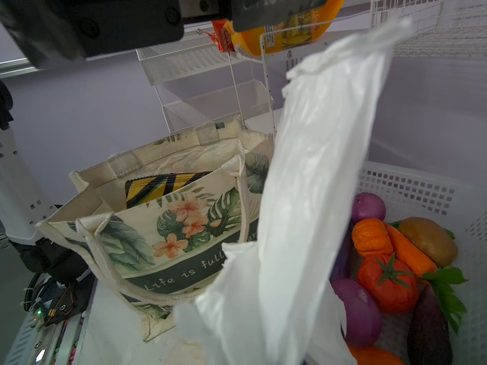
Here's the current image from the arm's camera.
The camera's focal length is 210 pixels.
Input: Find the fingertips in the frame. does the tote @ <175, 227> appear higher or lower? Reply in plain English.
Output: The tote @ <175, 227> is higher in the frame.
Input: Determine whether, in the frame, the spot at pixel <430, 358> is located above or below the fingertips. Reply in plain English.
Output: In the frame, the spot at pixel <430, 358> is below the fingertips.
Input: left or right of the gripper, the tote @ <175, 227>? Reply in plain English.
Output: I'm going with left.
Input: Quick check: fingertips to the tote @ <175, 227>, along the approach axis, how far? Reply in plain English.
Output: Estimated 134 millimeters.
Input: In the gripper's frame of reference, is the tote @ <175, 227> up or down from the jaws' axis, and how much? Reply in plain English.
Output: You'd move 75 millimeters down.
